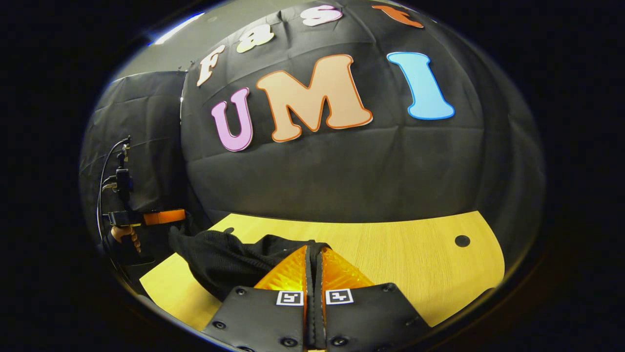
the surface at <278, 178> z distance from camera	0.638 meters
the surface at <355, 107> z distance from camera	0.424 meters
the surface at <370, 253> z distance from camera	0.388 meters
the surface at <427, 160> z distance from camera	0.400 meters
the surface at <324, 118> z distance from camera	0.475 meters
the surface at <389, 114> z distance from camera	0.395 meters
